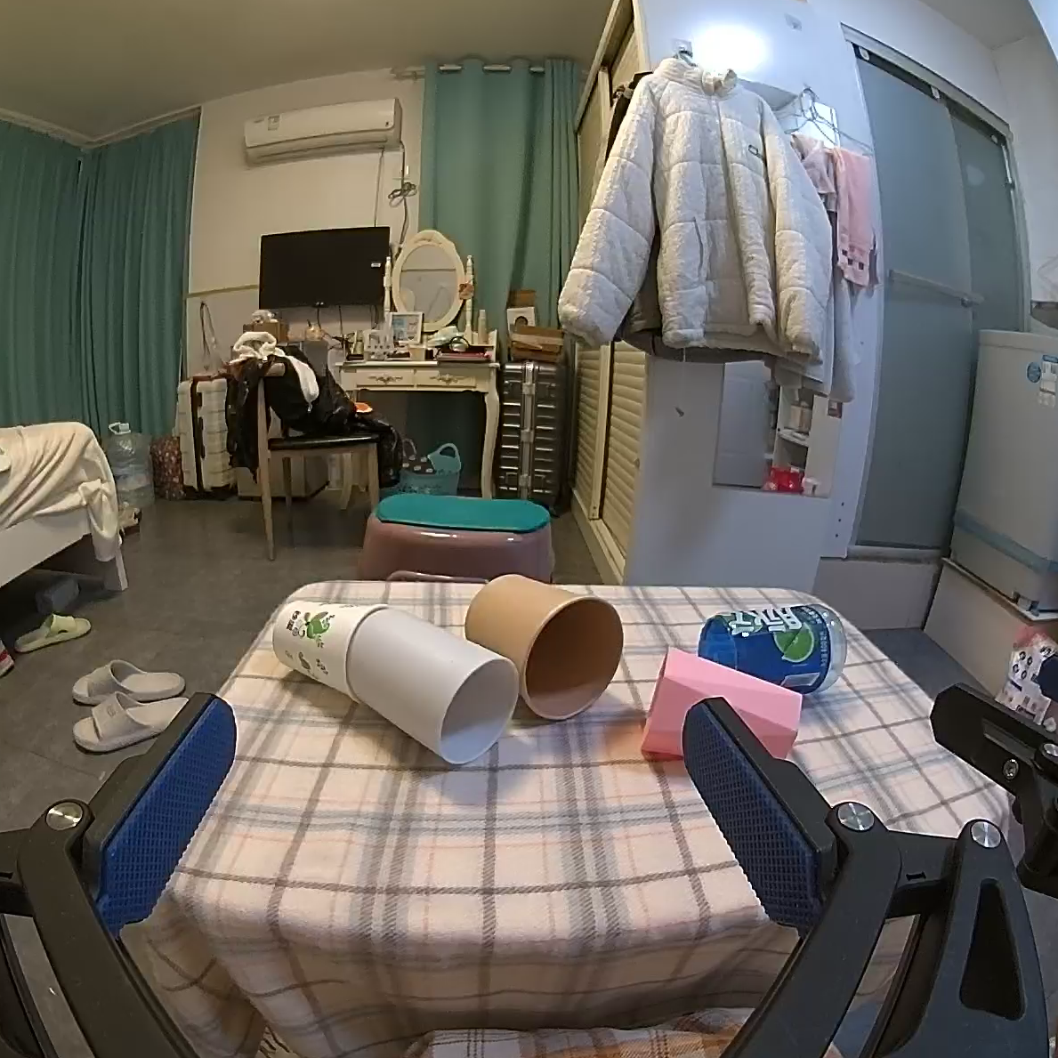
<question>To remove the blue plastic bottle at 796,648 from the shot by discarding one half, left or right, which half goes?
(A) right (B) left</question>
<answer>A</answer>
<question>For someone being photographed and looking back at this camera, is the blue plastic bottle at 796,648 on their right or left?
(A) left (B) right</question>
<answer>A</answer>
